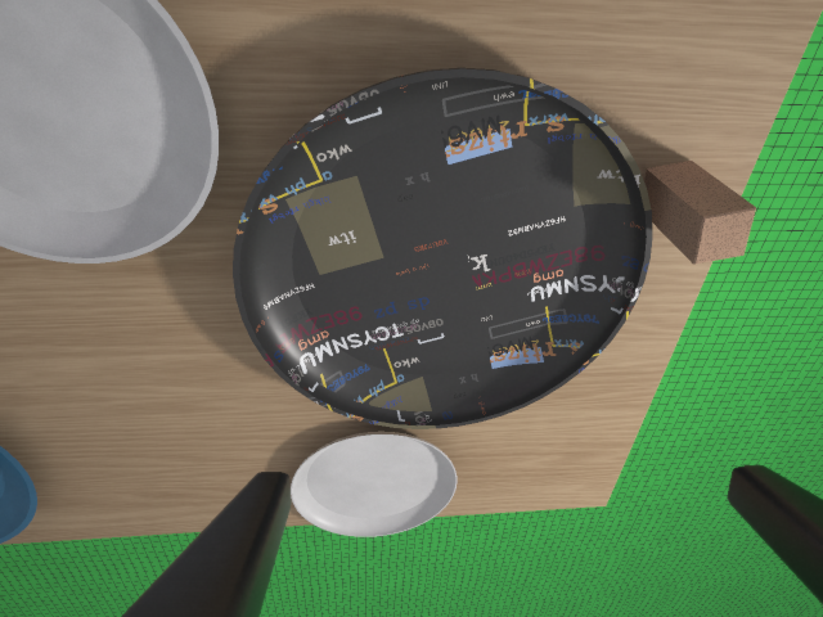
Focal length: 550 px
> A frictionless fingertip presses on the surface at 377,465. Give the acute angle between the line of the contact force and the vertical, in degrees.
0 degrees
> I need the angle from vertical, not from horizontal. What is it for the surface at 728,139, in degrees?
90 degrees
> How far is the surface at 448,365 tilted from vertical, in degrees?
90 degrees
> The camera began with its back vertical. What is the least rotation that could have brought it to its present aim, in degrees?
53 degrees
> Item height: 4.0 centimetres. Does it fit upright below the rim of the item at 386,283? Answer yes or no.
no
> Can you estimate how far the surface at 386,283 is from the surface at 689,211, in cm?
16.6 centimetres
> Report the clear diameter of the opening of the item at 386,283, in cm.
22.4 centimetres
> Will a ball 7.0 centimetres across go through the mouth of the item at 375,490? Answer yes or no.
yes
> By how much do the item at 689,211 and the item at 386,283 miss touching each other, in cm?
0.6 centimetres
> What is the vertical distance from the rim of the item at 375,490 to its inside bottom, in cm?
1.0 centimetres
